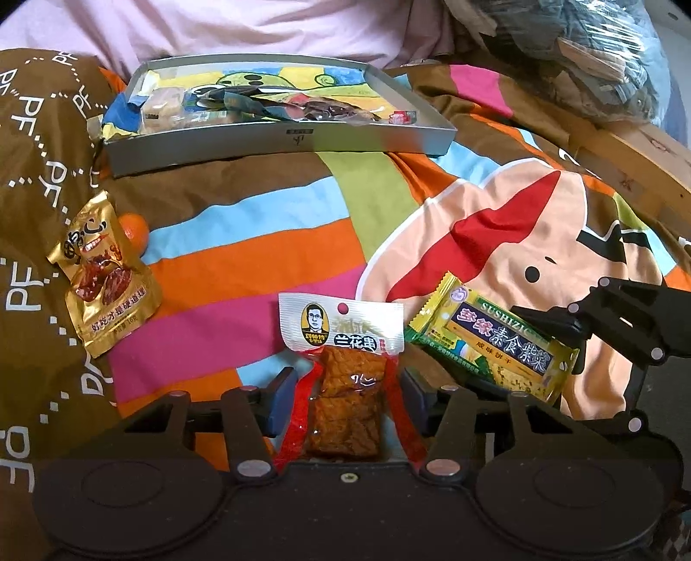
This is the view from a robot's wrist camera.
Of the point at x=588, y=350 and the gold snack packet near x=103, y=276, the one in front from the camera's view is the gold snack packet near x=103, y=276.
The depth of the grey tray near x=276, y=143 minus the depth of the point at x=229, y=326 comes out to 0.074 meters.
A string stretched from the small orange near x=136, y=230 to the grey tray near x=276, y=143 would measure 0.139 meters.
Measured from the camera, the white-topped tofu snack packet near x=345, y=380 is 0.145 meters away.
